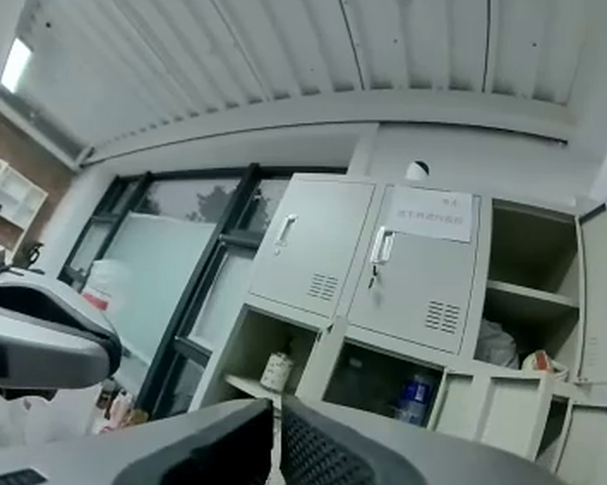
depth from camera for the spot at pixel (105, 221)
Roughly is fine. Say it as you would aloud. two hundred eighty-seven centimetres
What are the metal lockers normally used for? Storing belongings
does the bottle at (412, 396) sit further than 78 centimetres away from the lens no
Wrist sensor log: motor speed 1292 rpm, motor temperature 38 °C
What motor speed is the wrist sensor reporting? 1292 rpm
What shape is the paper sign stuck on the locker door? Rectangular
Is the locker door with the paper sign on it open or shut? Shut
